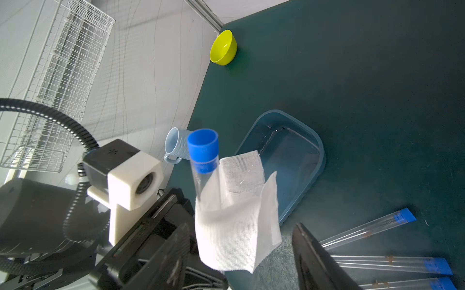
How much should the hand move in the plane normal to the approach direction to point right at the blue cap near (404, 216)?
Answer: 23.2cm right, then 10.1cm down
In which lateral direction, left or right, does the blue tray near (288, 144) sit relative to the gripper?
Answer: Right
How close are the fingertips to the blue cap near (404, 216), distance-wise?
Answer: About 27.2cm
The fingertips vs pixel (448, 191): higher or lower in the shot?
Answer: Lower
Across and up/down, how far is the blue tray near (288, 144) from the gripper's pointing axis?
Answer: 11.3cm right, then 8.1cm down
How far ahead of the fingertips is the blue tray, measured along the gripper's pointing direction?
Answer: About 26.6cm
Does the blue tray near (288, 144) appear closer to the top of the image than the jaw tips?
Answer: Yes
